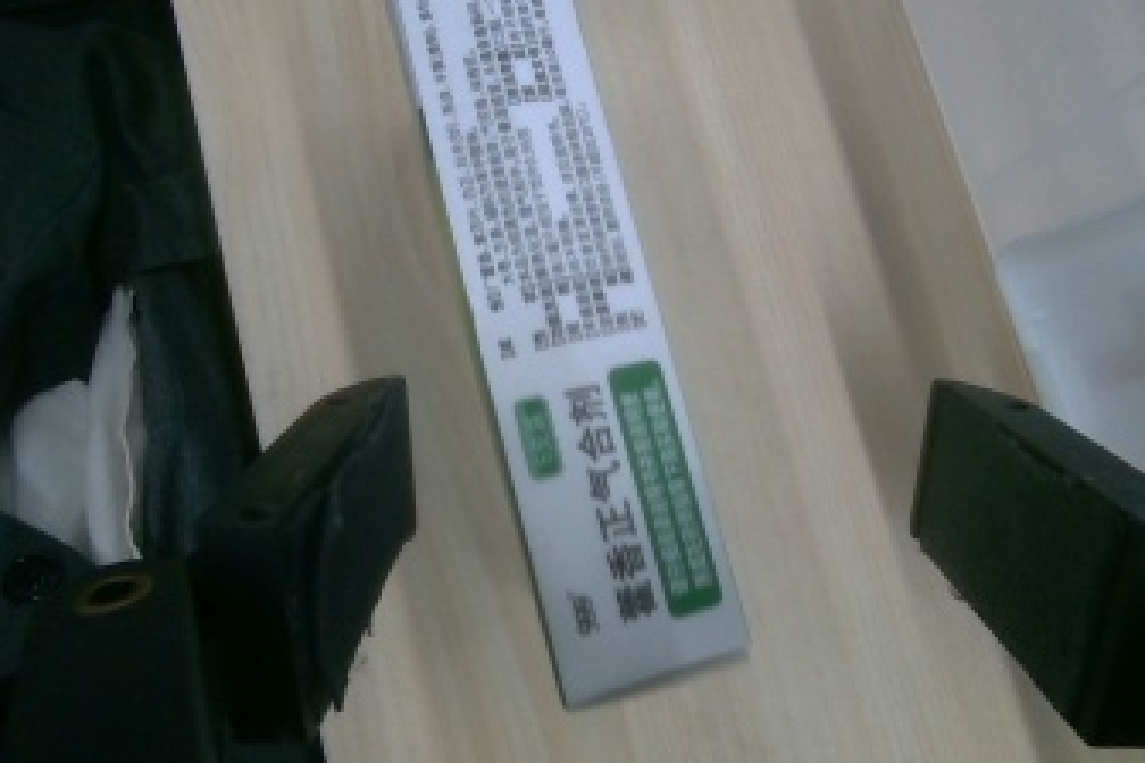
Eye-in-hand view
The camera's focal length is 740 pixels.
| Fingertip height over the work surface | 8.7 centimetres. |
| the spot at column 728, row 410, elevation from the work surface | 0.0 centimetres. |
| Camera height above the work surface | 19.8 centimetres. |
